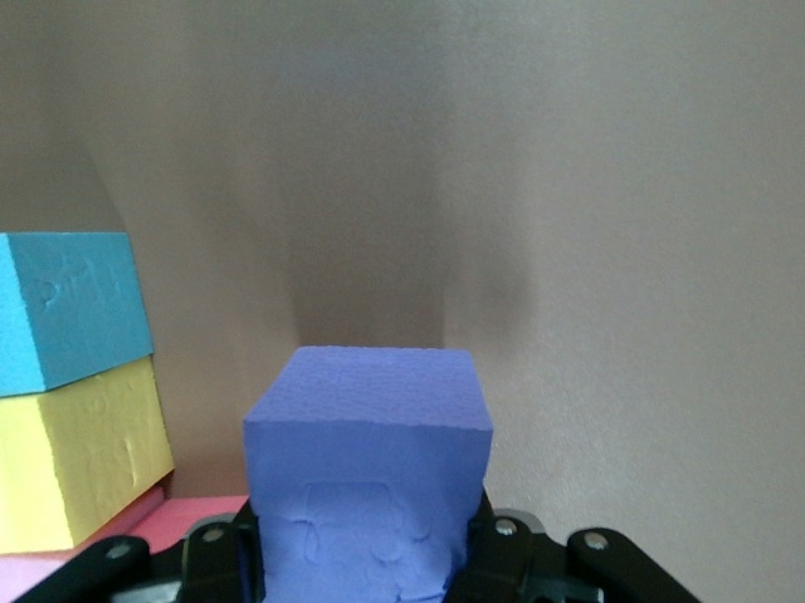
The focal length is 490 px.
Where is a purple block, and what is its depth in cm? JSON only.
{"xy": [367, 440], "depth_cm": 11.4}
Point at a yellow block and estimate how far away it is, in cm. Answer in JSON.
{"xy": [84, 449], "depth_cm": 19.0}
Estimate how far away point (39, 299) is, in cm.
17.9
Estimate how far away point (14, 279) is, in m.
0.17
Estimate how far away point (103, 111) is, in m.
0.22
